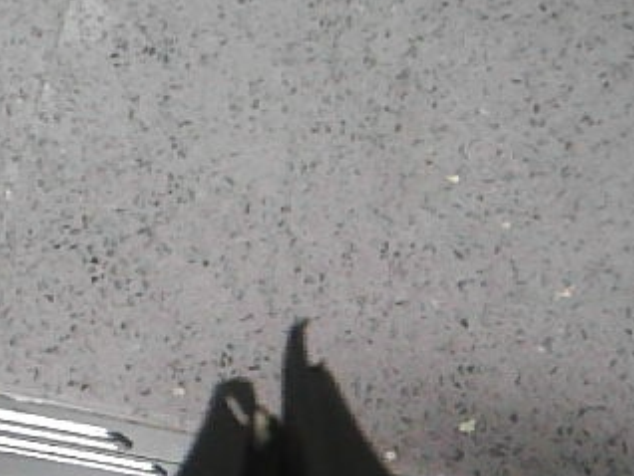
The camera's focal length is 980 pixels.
How much distance separates the camera from the spot at <288, 263>? No need to be exact.
approximately 11 inches
How much distance separates the camera from the spot at <323, 56>? No need to be exact.
approximately 12 inches
How much distance separates the camera from the spot at <182, 22>? No need to be exact.
approximately 12 inches
